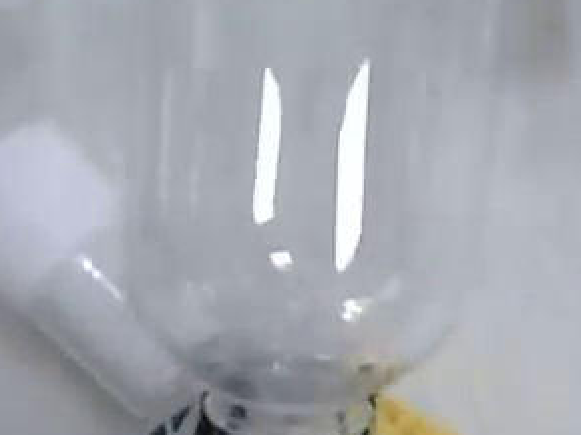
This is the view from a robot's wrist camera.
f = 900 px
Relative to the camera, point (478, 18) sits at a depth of 5 inches.
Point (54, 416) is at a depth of 6 inches.
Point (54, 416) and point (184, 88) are 2 inches apart.
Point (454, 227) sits 5 inches from the camera.
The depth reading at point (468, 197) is 5 inches.
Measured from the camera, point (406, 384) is 5 inches away.
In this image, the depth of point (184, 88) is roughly 6 inches.
